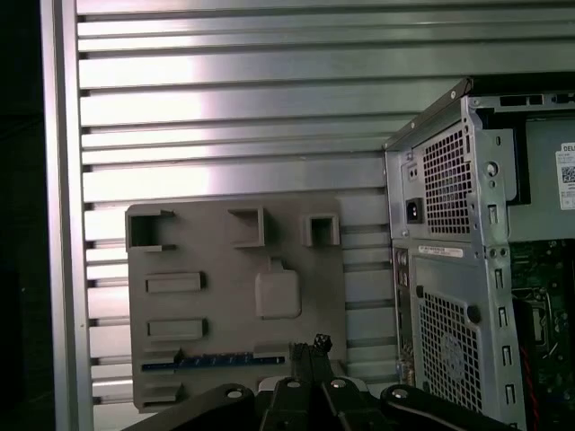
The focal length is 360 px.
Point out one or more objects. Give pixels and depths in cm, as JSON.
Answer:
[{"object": "grey holder plate", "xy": [234, 306], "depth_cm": 36.0}]

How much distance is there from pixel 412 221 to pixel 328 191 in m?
0.091

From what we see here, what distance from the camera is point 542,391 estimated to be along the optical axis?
0.360 m

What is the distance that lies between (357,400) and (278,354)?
0.250 metres

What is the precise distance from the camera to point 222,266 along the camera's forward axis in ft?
1.185

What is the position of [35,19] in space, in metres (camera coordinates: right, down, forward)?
(-0.838, -0.666, 1.169)

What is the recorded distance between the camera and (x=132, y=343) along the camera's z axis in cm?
35.4

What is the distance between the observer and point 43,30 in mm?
369

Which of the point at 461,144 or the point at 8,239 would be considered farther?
the point at 8,239

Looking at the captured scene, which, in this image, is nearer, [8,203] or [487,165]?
[487,165]

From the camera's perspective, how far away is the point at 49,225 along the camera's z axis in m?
0.361

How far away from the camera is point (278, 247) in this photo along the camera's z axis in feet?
1.199

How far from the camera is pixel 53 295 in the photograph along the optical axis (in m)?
0.359

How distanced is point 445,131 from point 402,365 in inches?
8.99

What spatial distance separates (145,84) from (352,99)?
221 mm

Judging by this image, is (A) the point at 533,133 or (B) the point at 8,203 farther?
(B) the point at 8,203

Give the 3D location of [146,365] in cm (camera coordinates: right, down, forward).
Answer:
(-13.2, 13.7, 33.2)

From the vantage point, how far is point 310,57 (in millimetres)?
380
